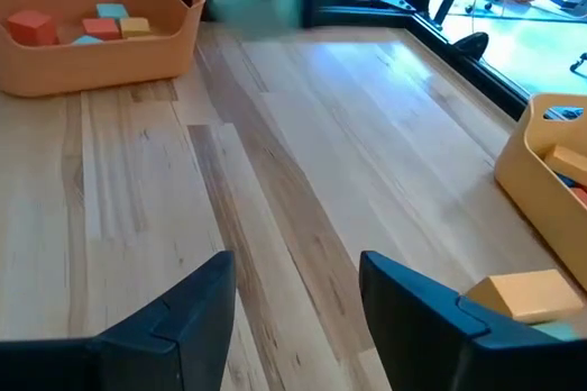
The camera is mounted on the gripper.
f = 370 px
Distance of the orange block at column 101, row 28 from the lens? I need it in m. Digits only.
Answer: 0.364
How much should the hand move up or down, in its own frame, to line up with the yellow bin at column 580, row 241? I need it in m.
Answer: 0.069 down
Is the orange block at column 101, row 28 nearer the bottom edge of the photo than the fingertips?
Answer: no
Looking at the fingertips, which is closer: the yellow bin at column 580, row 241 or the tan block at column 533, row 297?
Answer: tan block
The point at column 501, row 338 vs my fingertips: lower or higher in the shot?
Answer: lower
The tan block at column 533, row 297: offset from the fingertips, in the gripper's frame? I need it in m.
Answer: 0.163 right, then 0.084 down, then 0.104 forward
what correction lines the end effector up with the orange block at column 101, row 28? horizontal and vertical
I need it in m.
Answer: 0.178 left, then 0.093 up
